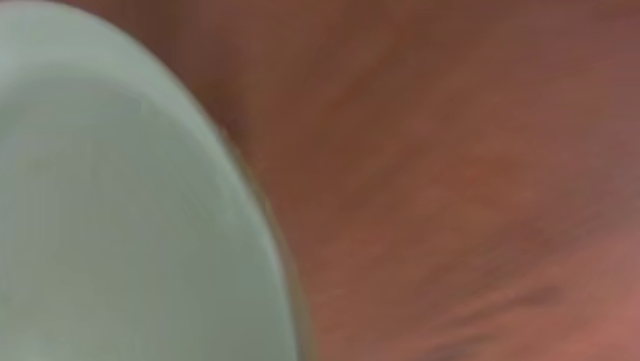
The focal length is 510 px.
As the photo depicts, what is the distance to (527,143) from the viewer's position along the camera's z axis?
219 mm

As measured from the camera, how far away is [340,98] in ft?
0.829

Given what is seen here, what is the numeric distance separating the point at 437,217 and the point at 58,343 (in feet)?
0.553

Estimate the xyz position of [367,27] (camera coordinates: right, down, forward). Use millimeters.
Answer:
(22, -72, 245)

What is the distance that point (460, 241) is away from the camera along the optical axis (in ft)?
0.765

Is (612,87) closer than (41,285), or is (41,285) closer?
(41,285)

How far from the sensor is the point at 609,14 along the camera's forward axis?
204 millimetres

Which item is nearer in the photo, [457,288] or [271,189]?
[457,288]

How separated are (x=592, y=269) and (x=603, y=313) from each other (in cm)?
1.9

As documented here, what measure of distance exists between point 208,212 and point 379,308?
166 millimetres

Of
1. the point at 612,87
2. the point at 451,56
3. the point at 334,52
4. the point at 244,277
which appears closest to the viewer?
the point at 244,277

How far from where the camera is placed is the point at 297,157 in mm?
264

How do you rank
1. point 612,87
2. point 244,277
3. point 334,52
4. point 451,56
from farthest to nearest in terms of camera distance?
point 334,52 → point 451,56 → point 612,87 → point 244,277

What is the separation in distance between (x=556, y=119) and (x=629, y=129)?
0.089ft

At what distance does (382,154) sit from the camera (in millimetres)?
245

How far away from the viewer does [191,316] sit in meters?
0.111

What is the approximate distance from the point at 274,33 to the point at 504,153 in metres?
0.128

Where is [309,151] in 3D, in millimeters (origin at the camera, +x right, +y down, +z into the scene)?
(-5, -14, 261)

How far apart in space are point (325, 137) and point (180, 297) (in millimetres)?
157

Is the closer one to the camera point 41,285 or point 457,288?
point 41,285

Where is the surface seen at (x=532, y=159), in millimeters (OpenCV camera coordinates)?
(91, -9, 219)

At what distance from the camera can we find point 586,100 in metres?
0.209

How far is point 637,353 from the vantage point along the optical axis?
0.683ft
